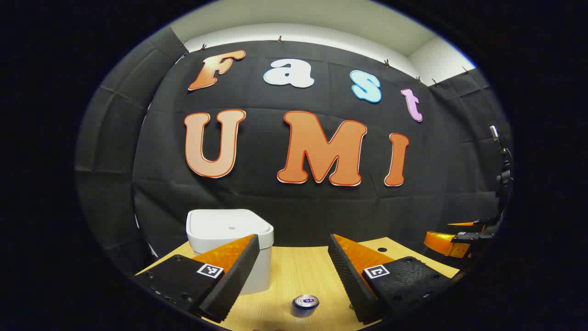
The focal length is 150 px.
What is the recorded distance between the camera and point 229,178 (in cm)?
62.2

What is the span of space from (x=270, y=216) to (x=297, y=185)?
0.710 ft

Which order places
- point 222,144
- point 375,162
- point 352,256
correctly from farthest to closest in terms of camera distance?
1. point 375,162
2. point 222,144
3. point 352,256

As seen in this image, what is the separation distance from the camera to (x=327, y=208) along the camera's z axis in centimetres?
67.0

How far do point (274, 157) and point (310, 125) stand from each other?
8.72 inches

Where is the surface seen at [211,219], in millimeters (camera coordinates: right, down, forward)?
(-250, 175, 368)

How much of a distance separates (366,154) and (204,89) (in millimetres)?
926

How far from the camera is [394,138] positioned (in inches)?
25.03

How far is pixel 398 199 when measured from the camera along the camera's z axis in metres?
0.687

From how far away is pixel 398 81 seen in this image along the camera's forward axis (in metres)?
0.653

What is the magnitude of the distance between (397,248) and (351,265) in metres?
0.899

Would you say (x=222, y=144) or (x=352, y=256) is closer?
(x=352, y=256)

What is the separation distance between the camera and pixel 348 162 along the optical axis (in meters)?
0.632

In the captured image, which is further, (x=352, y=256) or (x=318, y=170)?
(x=318, y=170)

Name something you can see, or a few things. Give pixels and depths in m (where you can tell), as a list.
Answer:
- pale wood-grain desktop [294, 271]: 0.499 m
- upright silver aluminium pop can [305, 304]

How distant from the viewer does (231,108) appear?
1.916ft

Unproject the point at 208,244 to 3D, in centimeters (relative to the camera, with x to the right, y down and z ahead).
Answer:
(-18.9, 19.1, 24.2)

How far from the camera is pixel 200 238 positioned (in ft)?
0.790
